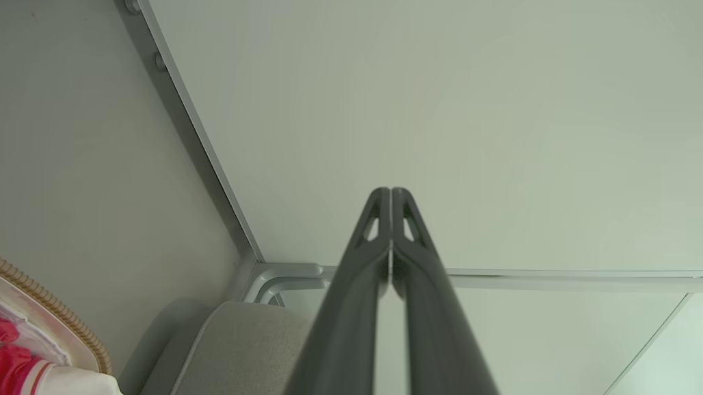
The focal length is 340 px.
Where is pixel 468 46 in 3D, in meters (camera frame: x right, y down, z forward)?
(0.179, -0.231, 0.479)

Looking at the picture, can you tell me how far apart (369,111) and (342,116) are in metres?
0.050

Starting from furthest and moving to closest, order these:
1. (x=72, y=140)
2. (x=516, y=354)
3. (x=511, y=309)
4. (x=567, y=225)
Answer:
(x=516, y=354)
(x=511, y=309)
(x=567, y=225)
(x=72, y=140)

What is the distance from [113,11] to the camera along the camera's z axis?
55.5cm

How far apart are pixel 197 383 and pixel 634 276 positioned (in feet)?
3.090

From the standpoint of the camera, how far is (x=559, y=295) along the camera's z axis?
789 millimetres

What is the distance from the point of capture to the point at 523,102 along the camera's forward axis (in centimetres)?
51.5

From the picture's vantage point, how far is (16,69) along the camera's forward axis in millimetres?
425

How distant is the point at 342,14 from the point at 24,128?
1.488ft

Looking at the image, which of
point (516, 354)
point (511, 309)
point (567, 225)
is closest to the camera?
point (567, 225)

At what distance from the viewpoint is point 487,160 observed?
1.969ft

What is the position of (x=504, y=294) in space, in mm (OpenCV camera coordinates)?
(388, 248, 822)

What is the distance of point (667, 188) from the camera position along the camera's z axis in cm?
55.6

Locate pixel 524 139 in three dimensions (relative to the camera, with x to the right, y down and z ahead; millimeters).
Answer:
(307, -102, 557)

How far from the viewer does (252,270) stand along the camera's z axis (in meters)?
0.974

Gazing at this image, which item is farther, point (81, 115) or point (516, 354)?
point (516, 354)

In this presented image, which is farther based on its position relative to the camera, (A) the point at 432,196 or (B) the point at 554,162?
(A) the point at 432,196

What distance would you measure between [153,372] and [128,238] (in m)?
0.259

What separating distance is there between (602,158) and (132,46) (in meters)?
0.862

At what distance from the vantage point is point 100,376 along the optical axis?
39.8 cm

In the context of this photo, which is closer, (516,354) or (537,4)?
(537,4)

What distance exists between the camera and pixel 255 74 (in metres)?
0.576

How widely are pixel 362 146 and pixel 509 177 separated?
28.9 cm
